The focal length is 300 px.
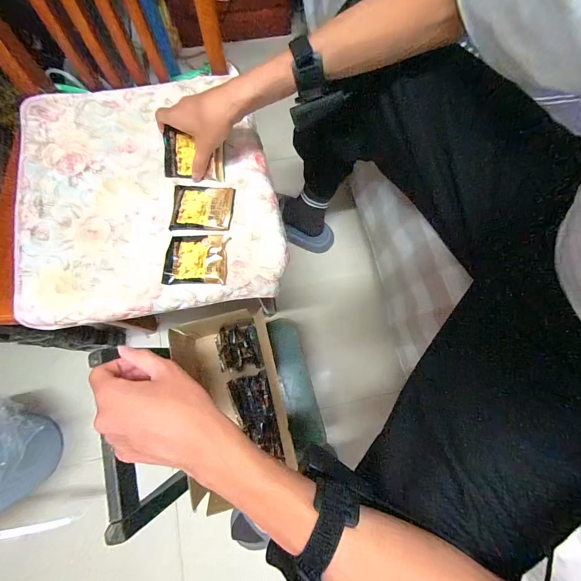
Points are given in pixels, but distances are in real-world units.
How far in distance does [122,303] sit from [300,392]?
14.43 inches

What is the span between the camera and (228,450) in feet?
0.80

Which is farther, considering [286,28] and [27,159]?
[286,28]

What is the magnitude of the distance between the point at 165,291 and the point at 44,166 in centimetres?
31.2

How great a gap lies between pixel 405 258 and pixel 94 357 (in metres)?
0.58

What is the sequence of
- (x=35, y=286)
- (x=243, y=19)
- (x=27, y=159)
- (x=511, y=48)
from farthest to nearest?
(x=243, y=19)
(x=27, y=159)
(x=35, y=286)
(x=511, y=48)

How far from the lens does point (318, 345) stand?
868 mm

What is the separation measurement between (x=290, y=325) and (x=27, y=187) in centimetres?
51.6

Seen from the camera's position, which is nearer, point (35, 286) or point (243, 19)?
point (35, 286)

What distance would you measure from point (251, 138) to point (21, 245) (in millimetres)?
395

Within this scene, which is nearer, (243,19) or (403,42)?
(403,42)

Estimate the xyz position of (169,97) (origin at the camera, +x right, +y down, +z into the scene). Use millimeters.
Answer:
(-216, -344, 529)

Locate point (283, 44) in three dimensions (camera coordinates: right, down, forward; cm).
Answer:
(-2.8, -99.3, 119.5)

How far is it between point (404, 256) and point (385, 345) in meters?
0.34

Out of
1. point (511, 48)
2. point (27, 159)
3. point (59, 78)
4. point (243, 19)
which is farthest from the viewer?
point (243, 19)

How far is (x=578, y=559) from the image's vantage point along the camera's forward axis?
398mm

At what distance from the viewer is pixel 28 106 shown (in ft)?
1.69

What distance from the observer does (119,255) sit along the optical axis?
440 mm

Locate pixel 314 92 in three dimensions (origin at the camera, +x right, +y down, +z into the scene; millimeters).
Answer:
(32, -258, 385)

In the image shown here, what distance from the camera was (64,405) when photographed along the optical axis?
0.81m

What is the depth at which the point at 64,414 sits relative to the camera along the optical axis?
0.81 metres

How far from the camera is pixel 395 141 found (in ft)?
1.49

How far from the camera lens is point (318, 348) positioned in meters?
0.86
